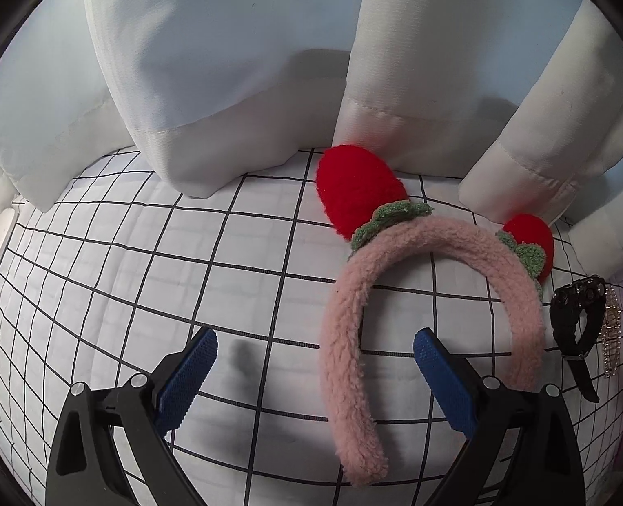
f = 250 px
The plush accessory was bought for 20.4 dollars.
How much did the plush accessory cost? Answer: The plush accessory cost 20.4 dollars.
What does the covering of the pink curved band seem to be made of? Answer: It seems to be made of soft, fluffy plush fabric.
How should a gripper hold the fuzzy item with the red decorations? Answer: Gently, by the band
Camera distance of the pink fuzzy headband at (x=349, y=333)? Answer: 0.106 metres.
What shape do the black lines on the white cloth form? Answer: A grid of squares
